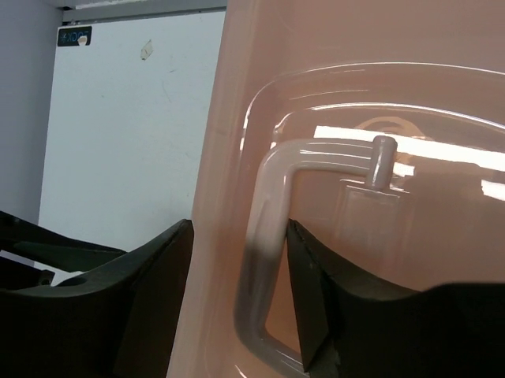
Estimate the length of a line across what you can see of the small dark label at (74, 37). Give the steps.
Actual size ≈ 3.7 cm
Edge pixels: (73, 26), (75, 45)
Size in the image = √((75 − 73)² + (45 − 26)²) = 19 px
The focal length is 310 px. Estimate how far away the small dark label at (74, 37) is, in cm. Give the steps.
Depth = focal length × actual size ÷ size in the image = 310 × 3.7 ÷ 19 = 60.4 cm
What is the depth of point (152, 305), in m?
0.095
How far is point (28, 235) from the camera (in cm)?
19.7
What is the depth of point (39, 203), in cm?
68.2
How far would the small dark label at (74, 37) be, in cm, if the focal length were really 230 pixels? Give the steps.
Depth = focal length × actual size ÷ size in the image = 230 × 3.7 ÷ 19 = 44.8 cm
